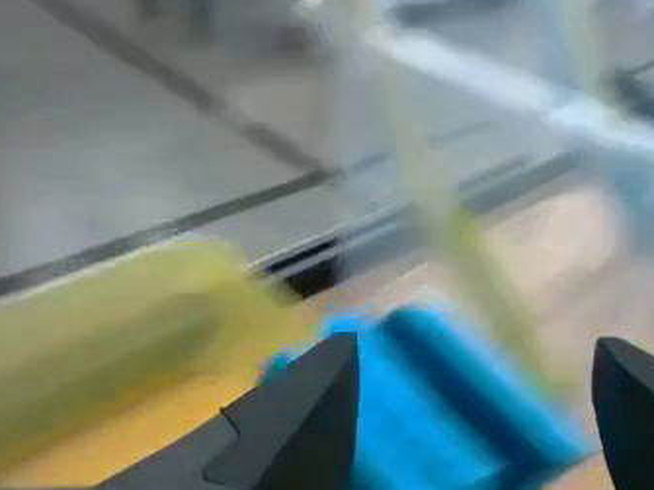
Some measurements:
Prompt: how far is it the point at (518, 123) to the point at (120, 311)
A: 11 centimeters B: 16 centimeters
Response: B

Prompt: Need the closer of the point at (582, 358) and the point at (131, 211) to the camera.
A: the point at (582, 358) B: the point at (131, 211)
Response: A

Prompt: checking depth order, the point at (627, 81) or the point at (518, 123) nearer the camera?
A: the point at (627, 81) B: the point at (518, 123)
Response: B

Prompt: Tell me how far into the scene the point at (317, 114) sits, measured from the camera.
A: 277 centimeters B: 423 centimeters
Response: A

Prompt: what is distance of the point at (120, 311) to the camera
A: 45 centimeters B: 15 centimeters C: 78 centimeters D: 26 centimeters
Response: D

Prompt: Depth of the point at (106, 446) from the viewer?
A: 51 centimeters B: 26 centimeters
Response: B

